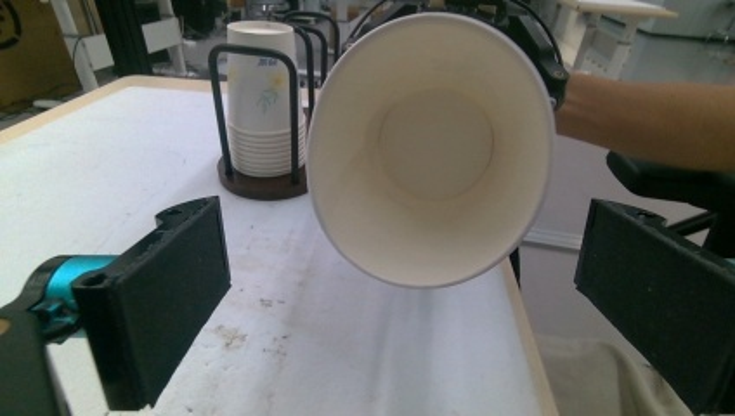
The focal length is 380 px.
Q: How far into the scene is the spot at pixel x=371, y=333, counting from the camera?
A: 232 mm
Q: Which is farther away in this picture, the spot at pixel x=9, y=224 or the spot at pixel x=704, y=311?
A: the spot at pixel x=9, y=224
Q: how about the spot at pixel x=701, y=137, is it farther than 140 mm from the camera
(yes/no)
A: yes
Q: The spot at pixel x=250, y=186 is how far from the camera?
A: 340 mm
